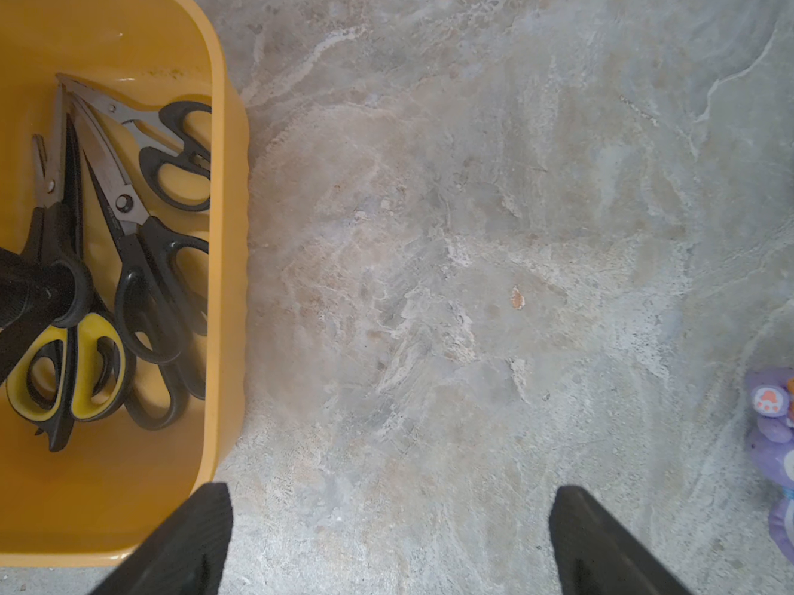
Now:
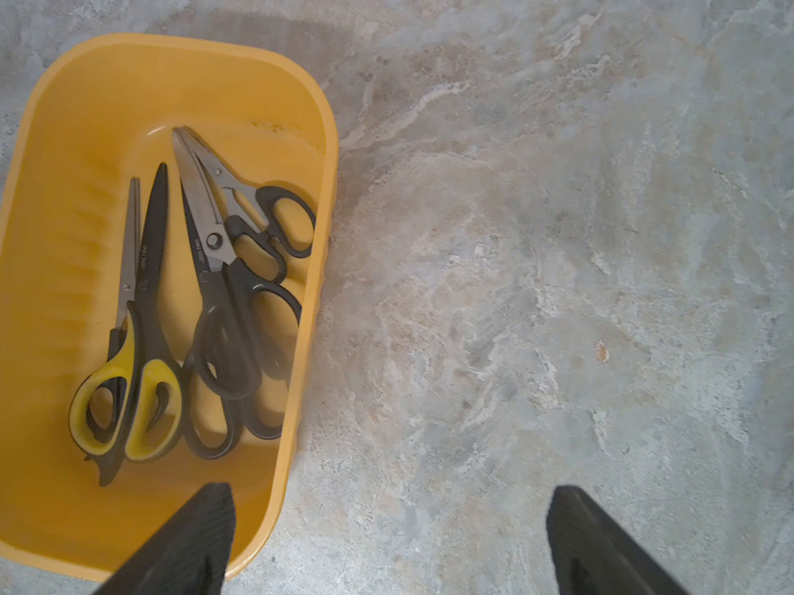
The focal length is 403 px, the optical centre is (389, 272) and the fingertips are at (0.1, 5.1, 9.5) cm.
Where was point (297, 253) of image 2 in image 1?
[198, 206]
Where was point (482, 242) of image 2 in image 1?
[388, 195]
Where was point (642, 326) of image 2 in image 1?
[557, 268]
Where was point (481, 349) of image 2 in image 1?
[393, 306]
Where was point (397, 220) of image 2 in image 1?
[298, 180]
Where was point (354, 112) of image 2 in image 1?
[246, 68]
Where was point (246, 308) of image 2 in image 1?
[166, 268]
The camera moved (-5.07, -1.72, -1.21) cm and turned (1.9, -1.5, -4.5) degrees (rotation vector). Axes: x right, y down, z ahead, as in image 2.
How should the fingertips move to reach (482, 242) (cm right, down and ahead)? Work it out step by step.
Match in image 1: (388, 195)
Lens distortion: small
With the camera's turn undone = (388, 195) rotated by (-1.9, 1.5, 4.5) degrees = (404, 209)
Disparity in x = 404 - 482 = -78 px
Pixels from centre = 404 - 389 = 15 px
Depth = (focal length * move right - pixels from centre * move ahead) / disparity = (403 * (-5.07) - 15 * (-1.21)) / (-78) = (-2043.21 - (-18.15)) / (-78) = -2025.06 / (-78) = 26.0 cm
Right of the camera = (x - centre x) * depth / focal length = (482 - 389) * 26.0 / 403 = 6.0 cm
Down from the camera = (y - centre y) * depth / focal length = (242 - 272) * 26.0 / 403 = -1.9 cm
Offset = (right, down, depth) - fingertips = (6.0, -1.9, 26.0) - (0.1, 5.1, 9.5) = (5.9, -7.0, 16.5) cm
If I closed now, would that point be between the fingertips? no
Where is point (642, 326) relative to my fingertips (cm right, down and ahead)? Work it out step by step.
Match in image 1: (557, 268)
Lens distortion: small
With the camera's turn undone = (557, 268) rotated by (-1.9, 1.5, 4.5) degrees = (569, 295)
Disparity in x = 569 - 642 = -73 px
Pixels from centre = 569 - 389 = 180 px
Depth = (focal length * move right - pixels from centre * move ahead) / disparity = (403 * (-5.07) - 180 * (-1.21)) / (-73) = (-2043.21 - (-217.8)) / (-73) = -1825.41 / (-73) = 25.0 cm
Right of the camera: about 15.8 cm
Down from the camera: about 3.1 cm
Offset = (right, down, depth) - fingertips = (15.8, 3.1, 25.0) - (0.1, 5.1, 9.5) = (15.7, -2.0, 15.5) cm
If I closed now, would that point be between the fingertips? no
